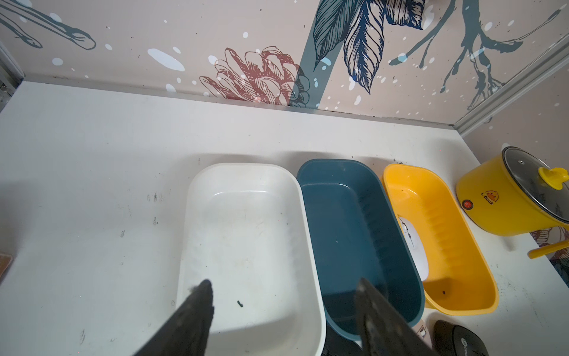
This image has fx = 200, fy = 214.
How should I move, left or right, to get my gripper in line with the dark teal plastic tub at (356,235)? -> right
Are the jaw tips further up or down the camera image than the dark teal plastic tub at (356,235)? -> down
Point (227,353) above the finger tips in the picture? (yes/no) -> no
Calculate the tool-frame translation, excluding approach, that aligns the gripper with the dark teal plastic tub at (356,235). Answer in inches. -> right: 5 inches, then down: 7 inches
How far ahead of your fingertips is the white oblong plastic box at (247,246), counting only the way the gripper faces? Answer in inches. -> 7 inches
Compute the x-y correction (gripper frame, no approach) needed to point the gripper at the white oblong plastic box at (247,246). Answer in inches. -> left: 2 inches, then down: 6 inches
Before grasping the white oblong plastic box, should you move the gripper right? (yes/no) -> no
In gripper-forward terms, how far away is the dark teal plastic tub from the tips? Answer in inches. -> 9 inches
